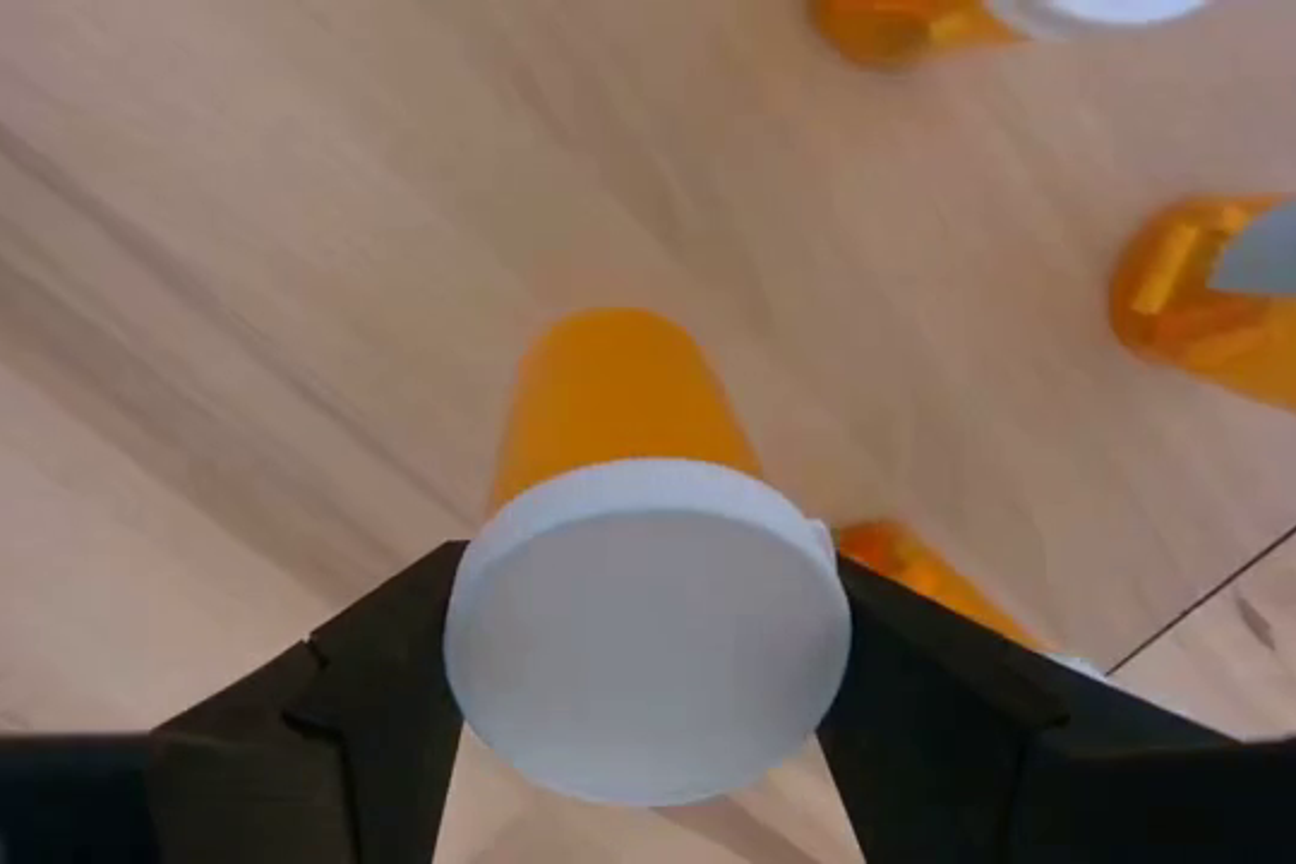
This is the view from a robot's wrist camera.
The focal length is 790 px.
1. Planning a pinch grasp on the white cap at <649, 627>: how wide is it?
1.7 inches
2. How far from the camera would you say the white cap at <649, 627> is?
3.2 inches
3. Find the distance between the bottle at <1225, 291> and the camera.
5.8 inches
